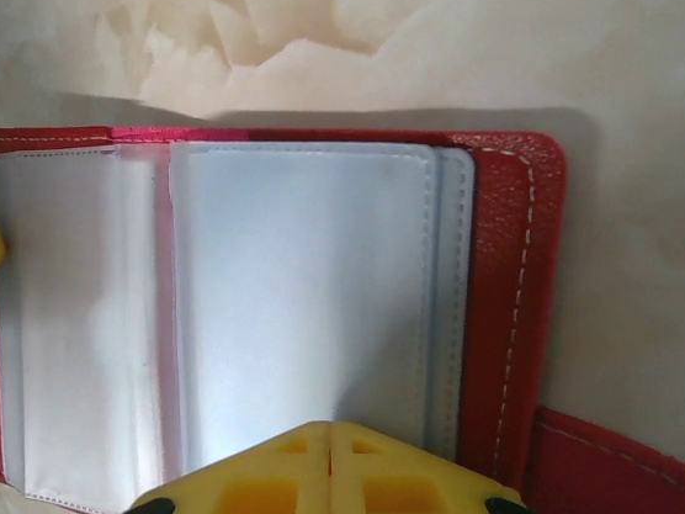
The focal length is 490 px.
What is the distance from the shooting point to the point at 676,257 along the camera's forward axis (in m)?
0.063

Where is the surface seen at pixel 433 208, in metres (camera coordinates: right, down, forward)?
(0.013, -0.007, 0.073)

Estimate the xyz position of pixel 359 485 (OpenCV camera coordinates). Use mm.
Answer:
(2, 32, 68)

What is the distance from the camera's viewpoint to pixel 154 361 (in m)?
0.112

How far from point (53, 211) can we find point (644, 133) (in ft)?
0.409

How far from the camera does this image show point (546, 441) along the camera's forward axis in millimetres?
74

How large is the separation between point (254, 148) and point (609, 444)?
7.4 centimetres

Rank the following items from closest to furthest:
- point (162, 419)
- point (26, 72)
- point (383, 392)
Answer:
point (383, 392) < point (162, 419) < point (26, 72)

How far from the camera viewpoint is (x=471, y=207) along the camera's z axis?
2.83 inches

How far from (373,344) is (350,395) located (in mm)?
12

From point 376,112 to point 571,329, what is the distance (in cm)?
4.7

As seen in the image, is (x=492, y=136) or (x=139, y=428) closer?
(x=492, y=136)

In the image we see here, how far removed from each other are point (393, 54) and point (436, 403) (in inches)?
2.27

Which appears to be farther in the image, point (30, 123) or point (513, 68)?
point (30, 123)

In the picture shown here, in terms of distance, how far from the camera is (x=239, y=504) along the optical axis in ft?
0.233

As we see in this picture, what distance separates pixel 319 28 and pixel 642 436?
0.083 m

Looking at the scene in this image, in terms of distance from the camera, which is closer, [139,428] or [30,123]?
[139,428]

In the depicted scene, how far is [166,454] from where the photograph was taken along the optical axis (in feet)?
0.376

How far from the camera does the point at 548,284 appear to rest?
0.070m

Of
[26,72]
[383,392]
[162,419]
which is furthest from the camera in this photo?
[26,72]

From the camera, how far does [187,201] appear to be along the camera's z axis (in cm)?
9.9

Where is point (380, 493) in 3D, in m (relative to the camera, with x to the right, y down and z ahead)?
(0.006, 0.035, 0.071)

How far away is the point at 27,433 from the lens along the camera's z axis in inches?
5.15
